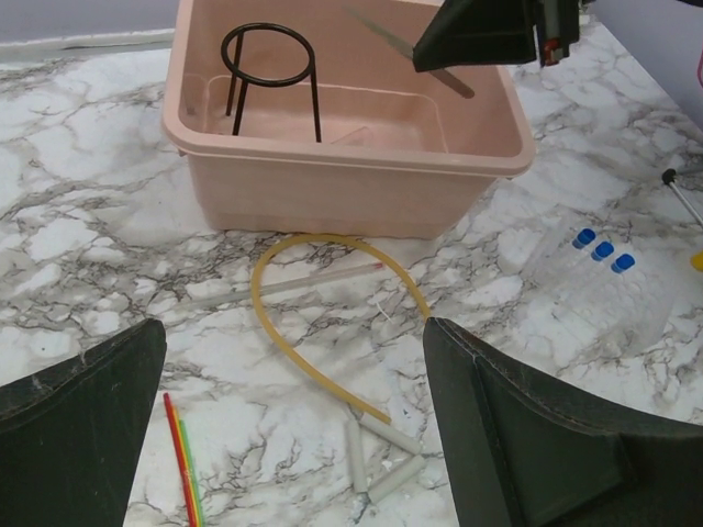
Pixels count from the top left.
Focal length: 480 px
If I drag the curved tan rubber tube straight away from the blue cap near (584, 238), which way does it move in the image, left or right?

left

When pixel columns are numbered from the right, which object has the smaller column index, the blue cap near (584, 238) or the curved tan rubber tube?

the blue cap

